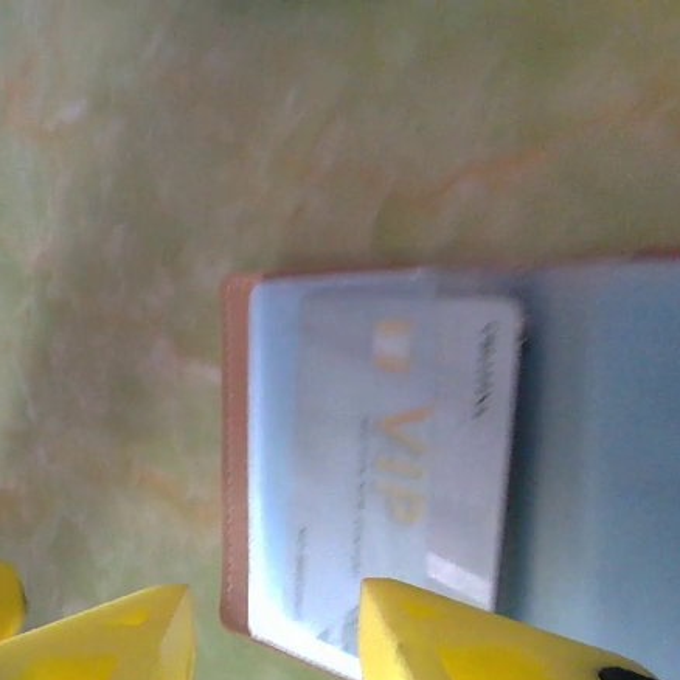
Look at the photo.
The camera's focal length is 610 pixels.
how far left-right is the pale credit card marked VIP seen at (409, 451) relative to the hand 1.2 in right
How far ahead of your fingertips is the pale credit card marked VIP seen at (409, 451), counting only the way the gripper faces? 1.8 in
